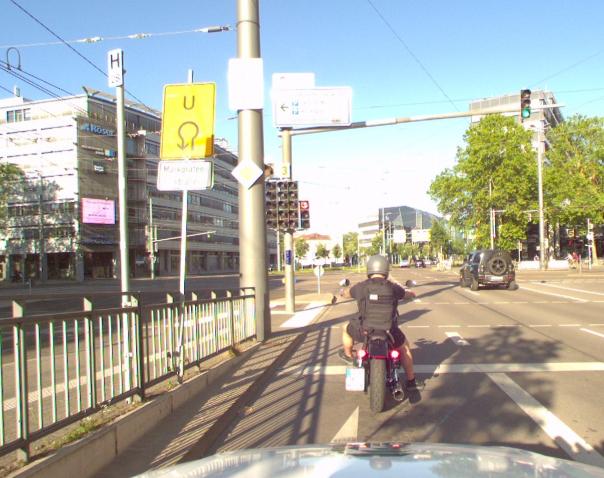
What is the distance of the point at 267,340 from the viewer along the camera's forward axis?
28.9 feet

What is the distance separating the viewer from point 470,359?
23.0ft

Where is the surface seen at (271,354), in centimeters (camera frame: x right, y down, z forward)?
(-42, 175, 750)

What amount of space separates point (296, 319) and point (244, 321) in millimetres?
4837

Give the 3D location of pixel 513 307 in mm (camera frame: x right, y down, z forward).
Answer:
(6648, 2119, 14379)

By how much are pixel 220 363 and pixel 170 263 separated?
256 ft

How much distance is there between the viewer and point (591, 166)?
182 feet

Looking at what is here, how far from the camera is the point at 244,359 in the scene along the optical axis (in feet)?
23.0

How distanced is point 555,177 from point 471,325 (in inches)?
2217

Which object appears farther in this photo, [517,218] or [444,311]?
[517,218]

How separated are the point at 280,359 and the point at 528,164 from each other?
58.1m

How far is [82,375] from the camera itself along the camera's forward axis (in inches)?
143

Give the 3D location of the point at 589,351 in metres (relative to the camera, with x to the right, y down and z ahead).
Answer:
(4.65, 1.80, 7.24)

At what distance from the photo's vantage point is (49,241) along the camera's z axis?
232 feet

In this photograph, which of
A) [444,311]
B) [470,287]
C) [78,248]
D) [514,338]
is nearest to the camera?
[514,338]

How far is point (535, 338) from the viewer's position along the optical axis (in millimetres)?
8612

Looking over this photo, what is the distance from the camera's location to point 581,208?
55215mm

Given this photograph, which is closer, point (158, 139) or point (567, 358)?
point (158, 139)

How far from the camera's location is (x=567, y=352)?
719 cm

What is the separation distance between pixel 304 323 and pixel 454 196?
55454mm

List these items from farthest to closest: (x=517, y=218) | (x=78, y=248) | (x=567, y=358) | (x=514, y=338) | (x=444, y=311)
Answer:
1. (x=78, y=248)
2. (x=517, y=218)
3. (x=444, y=311)
4. (x=514, y=338)
5. (x=567, y=358)

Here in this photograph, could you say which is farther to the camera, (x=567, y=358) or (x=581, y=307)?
(x=581, y=307)

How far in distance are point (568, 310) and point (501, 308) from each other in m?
1.93
